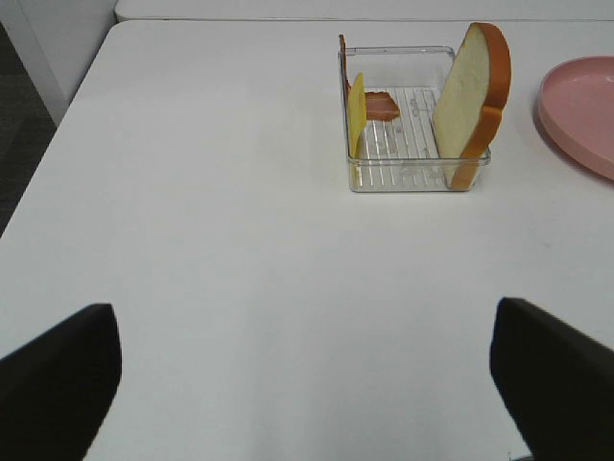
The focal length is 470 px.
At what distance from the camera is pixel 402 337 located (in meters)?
0.38

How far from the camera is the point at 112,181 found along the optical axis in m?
0.48

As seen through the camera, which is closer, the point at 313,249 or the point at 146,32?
the point at 313,249

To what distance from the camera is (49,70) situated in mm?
548

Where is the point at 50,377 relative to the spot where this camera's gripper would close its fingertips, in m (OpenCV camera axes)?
(-0.048, 0.000, -0.031)

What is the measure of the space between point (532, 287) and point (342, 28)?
0.44m

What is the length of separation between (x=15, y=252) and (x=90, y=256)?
0.223 feet

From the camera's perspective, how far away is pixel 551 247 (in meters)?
0.43

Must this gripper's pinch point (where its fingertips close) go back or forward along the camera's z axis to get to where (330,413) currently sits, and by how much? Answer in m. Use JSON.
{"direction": "forward", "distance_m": 0.218}

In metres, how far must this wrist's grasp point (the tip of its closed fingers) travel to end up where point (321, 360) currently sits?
0.26

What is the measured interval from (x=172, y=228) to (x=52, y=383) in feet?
1.20

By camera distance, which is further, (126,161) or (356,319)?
(126,161)

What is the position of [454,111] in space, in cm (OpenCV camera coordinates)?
(14.8, -9.7, 47.1)

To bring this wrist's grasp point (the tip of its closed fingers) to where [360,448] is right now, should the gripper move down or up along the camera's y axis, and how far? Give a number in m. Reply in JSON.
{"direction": "down", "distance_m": 0.130}

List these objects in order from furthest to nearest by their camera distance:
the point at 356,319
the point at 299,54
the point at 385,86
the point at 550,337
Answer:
the point at 299,54
the point at 385,86
the point at 356,319
the point at 550,337

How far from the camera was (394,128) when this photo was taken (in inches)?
21.24

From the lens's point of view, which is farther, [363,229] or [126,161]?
[126,161]

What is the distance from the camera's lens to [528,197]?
0.47m

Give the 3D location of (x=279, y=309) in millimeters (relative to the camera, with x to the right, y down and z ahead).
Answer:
(-21, 83, 391)

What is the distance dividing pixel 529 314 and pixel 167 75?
0.58 meters

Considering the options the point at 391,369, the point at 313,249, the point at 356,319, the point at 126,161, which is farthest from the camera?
the point at 126,161

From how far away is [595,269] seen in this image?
41.9 centimetres

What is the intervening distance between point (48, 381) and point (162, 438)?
27.4 cm

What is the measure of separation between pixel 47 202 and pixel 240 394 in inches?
10.85

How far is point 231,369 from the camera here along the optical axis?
1.178 ft

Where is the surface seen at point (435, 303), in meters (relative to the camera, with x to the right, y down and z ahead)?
(0.108, 0.078, 0.396)

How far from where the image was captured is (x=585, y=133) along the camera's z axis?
0.53m
